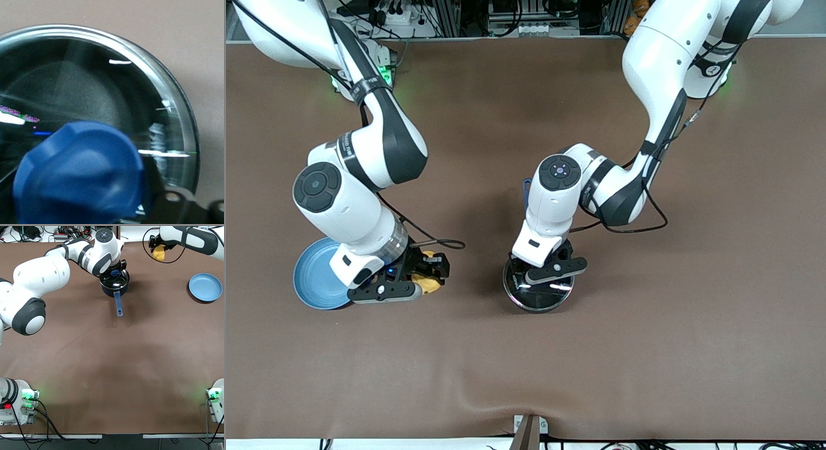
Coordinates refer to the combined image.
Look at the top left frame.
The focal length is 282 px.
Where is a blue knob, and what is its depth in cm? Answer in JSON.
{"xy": [80, 176], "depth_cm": 12.6}
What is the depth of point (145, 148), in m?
0.224
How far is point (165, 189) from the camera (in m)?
0.121
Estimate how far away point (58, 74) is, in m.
0.231
